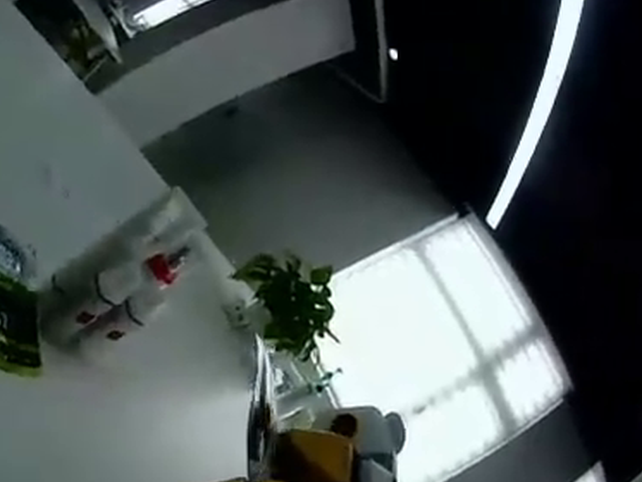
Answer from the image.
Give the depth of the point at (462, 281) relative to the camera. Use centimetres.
About 262.6 centimetres.

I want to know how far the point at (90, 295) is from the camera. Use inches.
About 10.3 inches.

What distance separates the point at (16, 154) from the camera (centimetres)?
About 33.9 centimetres.

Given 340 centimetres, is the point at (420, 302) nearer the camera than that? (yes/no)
Yes.

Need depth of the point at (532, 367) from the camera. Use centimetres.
About 228.9 centimetres.

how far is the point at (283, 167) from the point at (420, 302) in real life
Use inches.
About 62.8 inches.

